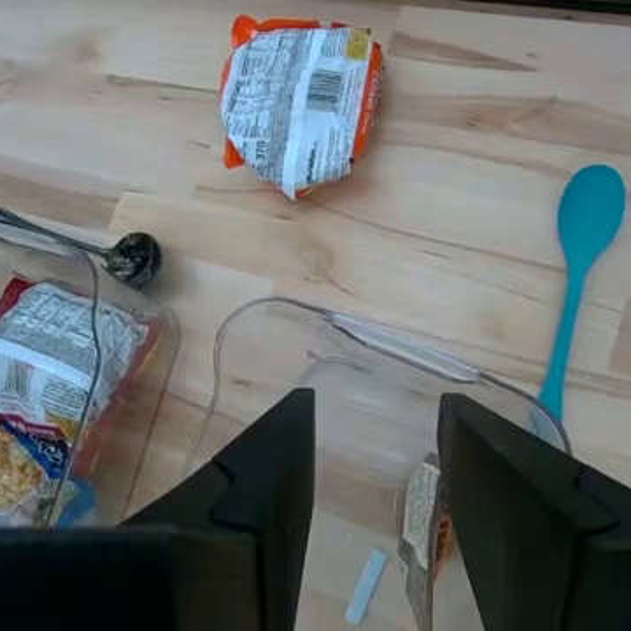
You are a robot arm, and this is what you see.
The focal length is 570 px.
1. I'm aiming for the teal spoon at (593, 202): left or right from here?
Right
